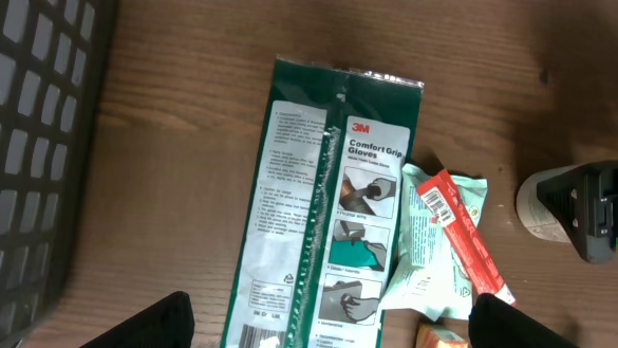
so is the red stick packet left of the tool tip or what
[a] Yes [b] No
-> [b]
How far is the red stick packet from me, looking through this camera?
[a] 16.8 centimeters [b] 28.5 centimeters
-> [b]
